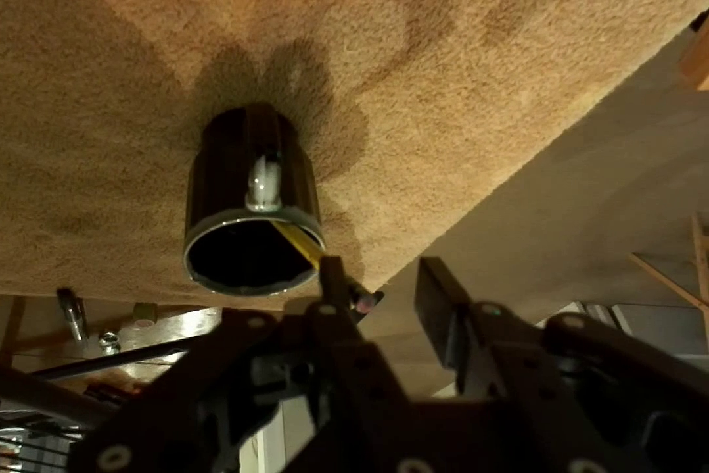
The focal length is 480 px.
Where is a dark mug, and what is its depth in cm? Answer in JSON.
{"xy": [251, 179], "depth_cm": 20.6}
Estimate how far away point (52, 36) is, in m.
0.225
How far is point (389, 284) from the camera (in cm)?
192.5
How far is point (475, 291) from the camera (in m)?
2.094
